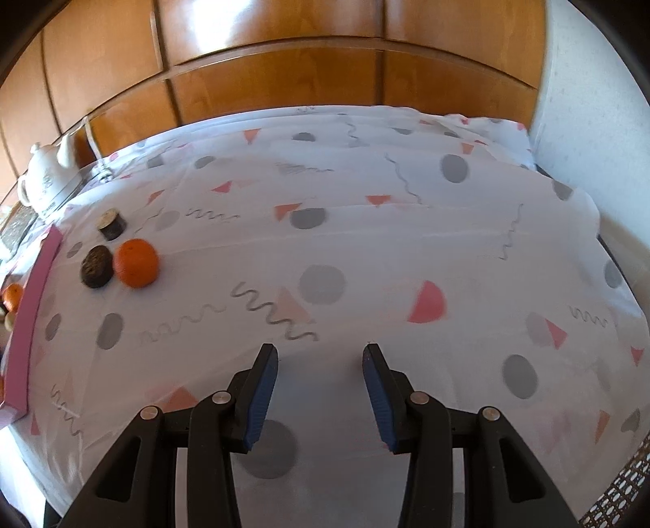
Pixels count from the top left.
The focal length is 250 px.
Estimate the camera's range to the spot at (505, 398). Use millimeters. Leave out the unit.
101
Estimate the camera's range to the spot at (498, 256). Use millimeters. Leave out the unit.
165
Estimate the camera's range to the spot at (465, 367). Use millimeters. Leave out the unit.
116
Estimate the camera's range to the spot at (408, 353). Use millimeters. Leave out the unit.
125
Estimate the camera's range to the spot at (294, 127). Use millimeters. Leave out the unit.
284
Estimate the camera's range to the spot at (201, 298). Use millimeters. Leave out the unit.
155
